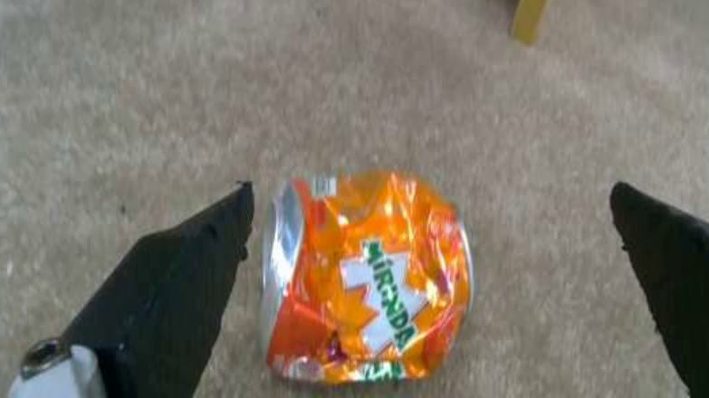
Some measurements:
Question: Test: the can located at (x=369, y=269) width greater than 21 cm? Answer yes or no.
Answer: No.

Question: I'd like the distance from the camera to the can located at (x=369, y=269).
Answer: About 21.9 cm.

